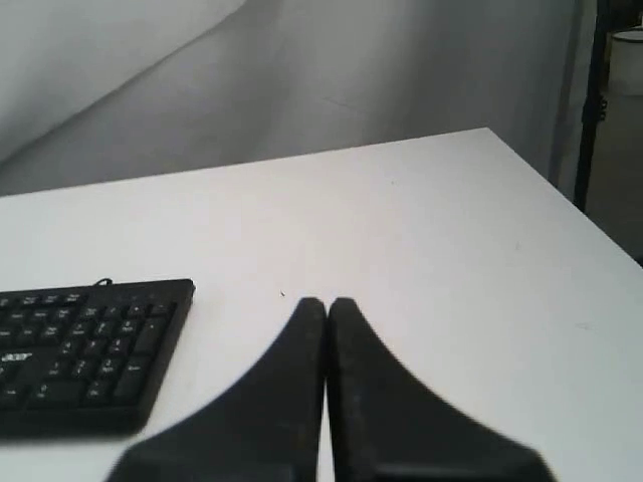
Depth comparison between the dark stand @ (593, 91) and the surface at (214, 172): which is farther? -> Probably the dark stand @ (593, 91).
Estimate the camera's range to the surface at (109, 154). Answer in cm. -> It's about 89.5 centimeters away.
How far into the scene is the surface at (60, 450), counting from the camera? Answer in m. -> That's 0.317 meters.
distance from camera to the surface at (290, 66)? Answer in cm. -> The depth is 87.1 centimeters.
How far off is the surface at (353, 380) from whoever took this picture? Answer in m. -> 0.077 meters, roughly.
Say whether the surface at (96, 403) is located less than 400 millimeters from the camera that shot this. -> Yes.
